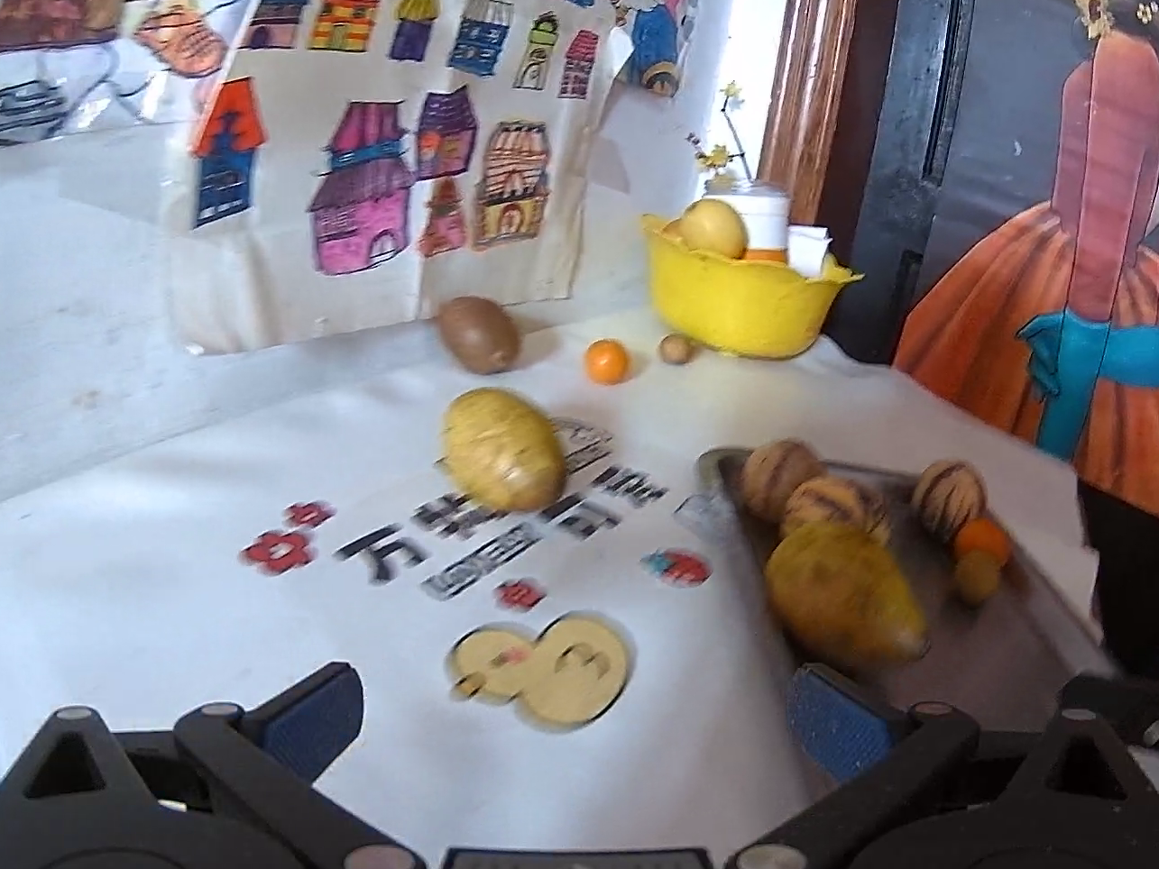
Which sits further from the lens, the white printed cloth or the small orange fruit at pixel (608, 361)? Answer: the small orange fruit
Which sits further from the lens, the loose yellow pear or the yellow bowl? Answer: the yellow bowl
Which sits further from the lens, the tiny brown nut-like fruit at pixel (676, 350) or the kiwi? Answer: the tiny brown nut-like fruit
